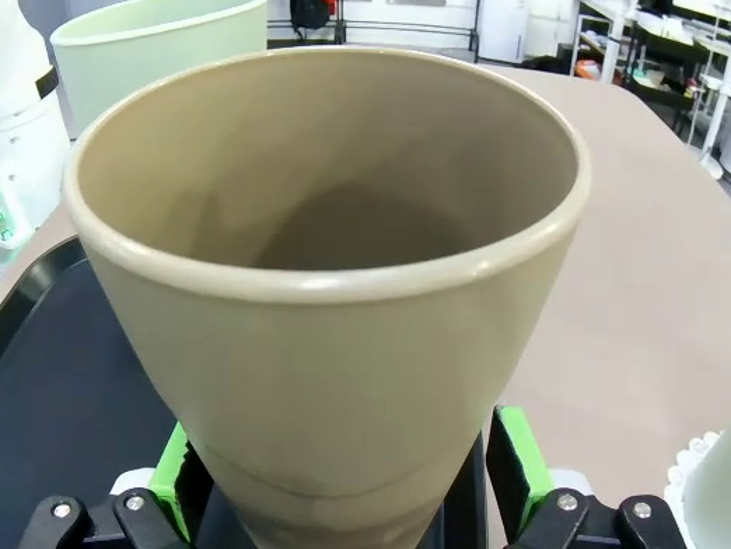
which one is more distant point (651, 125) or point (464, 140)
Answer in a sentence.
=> Between point (651, 125) and point (464, 140), the more distant from the lens is point (651, 125).
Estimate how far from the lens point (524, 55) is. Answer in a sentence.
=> The distance between the camera and point (524, 55) comes out to 343.4 cm.
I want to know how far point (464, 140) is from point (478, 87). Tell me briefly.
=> The Euclidean distance from point (464, 140) to point (478, 87) measures 1.3 cm.
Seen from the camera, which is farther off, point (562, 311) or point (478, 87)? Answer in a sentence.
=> Of the pair point (562, 311) and point (478, 87), the one farther out is point (562, 311).
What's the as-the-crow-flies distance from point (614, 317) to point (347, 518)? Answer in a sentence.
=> Measured point to point, point (614, 317) and point (347, 518) are 23.8 cm apart.
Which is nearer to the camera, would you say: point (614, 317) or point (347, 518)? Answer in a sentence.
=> Checking point (614, 317) against point (347, 518), the one with less depth is point (347, 518).
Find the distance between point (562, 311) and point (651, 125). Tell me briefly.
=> The distance of point (562, 311) from point (651, 125) is about 37.8 cm.
